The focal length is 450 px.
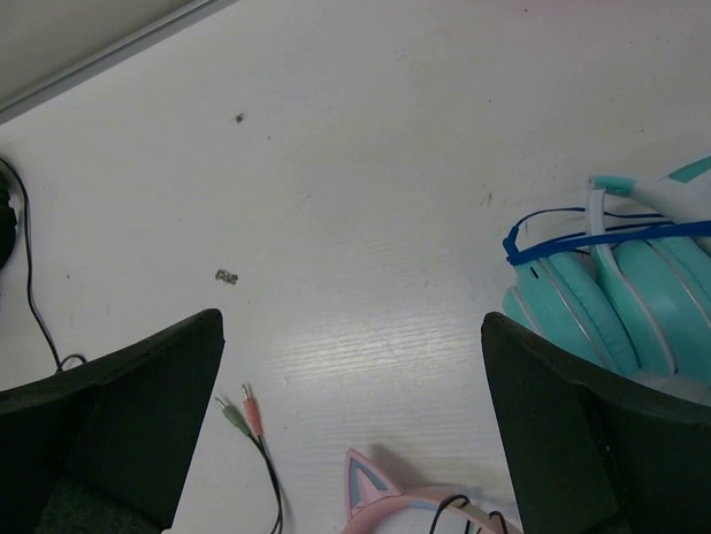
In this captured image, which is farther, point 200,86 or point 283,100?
point 200,86

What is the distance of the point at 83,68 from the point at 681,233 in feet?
2.368

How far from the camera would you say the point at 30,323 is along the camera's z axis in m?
0.582

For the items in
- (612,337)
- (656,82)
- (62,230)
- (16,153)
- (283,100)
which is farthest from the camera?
(16,153)

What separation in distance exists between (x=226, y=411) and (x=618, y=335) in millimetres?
339

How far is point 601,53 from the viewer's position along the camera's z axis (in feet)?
1.072

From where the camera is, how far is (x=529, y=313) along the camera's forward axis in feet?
0.857

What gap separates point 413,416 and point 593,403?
28.9 cm

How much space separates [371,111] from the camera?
406 millimetres

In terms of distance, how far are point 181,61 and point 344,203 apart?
0.296 metres

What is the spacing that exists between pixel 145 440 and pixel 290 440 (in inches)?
12.44

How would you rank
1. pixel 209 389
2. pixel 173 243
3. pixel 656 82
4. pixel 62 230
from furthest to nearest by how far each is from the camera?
1. pixel 62 230
2. pixel 173 243
3. pixel 656 82
4. pixel 209 389

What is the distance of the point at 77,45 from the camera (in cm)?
62.1

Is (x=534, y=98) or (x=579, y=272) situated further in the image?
(x=534, y=98)

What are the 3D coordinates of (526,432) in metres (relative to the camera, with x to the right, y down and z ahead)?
(0.041, 0.040, 0.107)

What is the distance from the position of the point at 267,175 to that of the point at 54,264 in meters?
0.333

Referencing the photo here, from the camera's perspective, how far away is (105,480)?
0.086 metres

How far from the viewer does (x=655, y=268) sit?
0.775ft

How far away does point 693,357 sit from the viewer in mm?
231

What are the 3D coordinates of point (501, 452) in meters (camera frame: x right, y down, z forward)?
(0.104, 0.132, 0.319)

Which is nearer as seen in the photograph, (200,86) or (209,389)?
(209,389)

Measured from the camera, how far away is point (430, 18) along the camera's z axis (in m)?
0.394

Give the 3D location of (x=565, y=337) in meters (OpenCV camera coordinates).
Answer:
(0.117, 0.039, 0.248)
